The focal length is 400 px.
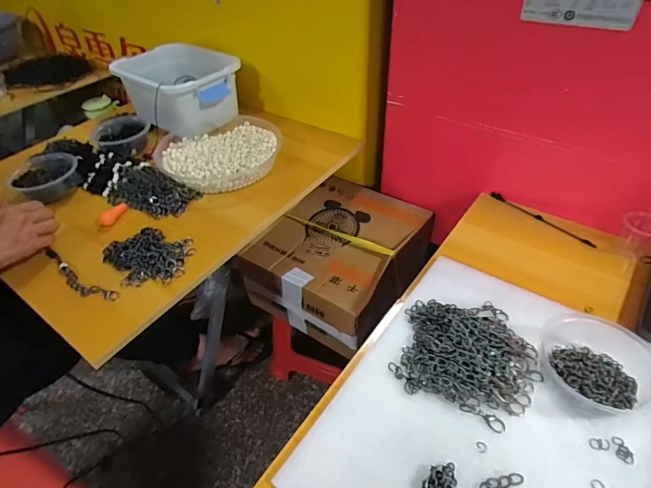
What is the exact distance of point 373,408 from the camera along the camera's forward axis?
44.9 centimetres

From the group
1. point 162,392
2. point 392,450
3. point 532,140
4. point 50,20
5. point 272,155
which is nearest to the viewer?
point 392,450

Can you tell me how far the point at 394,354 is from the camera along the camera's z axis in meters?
0.494

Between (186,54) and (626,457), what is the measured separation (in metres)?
1.102

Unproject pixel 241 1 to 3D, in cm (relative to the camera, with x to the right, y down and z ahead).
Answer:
(-17.7, -51.0, 84.1)

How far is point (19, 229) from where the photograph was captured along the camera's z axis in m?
0.605

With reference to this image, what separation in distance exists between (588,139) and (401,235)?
338 millimetres

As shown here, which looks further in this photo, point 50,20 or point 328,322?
point 50,20

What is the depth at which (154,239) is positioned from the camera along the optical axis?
24.42 inches

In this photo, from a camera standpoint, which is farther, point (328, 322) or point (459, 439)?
point (328, 322)

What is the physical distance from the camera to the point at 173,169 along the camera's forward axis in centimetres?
74.5

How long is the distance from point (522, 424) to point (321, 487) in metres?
0.221

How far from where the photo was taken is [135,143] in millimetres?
859

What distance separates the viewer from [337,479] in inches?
15.78

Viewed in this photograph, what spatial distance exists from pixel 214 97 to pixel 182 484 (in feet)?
2.900

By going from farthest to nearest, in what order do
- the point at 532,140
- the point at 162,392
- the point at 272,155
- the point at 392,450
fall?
the point at 162,392, the point at 272,155, the point at 532,140, the point at 392,450

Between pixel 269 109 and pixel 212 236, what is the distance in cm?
46.8

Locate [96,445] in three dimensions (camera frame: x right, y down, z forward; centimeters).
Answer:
(-59.4, 52.2, 102.6)

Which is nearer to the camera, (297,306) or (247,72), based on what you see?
(297,306)

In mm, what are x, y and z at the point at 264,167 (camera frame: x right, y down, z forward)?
(-114, -142, 744)

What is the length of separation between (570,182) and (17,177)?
106.1 centimetres

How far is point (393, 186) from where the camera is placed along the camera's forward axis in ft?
2.835

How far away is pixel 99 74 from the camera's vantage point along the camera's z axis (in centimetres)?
146.8
